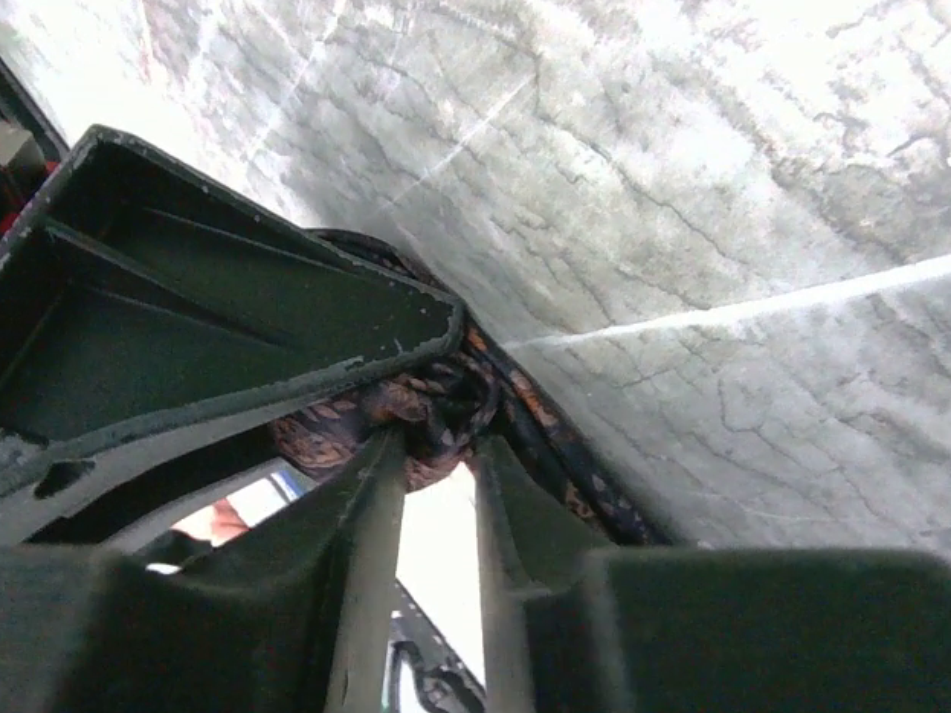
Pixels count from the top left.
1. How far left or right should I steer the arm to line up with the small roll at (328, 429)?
Left 0.9 in
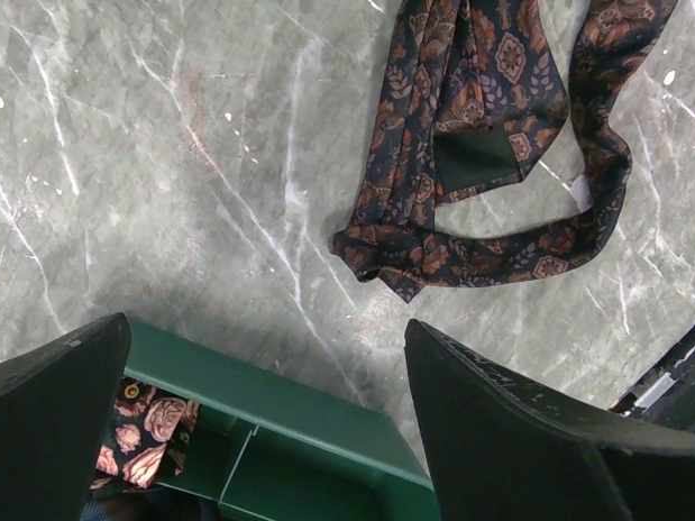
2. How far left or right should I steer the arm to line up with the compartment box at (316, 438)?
Right 0.8 in
